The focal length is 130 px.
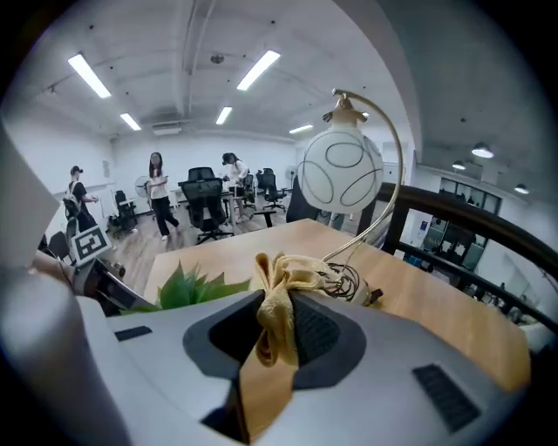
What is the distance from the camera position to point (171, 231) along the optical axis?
240.4 cm

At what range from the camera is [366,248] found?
1.524 ft

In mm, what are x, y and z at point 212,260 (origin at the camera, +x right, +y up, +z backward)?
(-224, -117, -412)

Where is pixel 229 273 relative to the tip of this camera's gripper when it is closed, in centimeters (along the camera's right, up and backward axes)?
(-13.3, -8.6, -24.8)

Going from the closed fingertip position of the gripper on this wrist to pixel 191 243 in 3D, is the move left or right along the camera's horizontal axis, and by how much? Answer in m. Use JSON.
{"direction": "left", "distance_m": 1.472}

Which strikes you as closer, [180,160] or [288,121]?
[180,160]

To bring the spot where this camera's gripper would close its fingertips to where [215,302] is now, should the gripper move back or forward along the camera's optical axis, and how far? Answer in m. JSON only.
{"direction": "back", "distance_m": 0.035}

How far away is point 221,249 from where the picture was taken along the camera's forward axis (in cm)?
47.4

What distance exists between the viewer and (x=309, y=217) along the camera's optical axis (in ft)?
3.617

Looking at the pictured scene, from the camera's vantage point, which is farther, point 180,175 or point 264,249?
point 180,175

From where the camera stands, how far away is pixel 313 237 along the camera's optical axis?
56.6 cm

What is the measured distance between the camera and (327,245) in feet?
1.647

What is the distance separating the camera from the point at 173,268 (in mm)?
360

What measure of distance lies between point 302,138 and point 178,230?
6240 millimetres

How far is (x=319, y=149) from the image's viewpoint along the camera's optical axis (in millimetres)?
146

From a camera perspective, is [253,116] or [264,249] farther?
[253,116]

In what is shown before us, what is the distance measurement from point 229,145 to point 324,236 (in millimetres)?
5388

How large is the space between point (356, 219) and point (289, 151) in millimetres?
4665

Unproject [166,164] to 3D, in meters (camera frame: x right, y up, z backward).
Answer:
(-3.853, 2.115, -3.465)

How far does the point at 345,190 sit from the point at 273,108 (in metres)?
5.605

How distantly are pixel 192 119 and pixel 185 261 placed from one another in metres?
5.224

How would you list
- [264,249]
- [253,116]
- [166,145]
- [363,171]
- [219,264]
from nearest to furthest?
[363,171]
[219,264]
[264,249]
[166,145]
[253,116]

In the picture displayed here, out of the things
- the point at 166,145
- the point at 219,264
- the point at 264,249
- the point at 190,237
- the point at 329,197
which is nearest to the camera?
the point at 329,197

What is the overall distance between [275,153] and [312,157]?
619.7cm

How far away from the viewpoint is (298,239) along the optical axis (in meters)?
0.552

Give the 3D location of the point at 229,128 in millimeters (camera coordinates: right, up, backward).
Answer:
(-1844, 3696, -4166)

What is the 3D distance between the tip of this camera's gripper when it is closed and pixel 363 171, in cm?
15.9
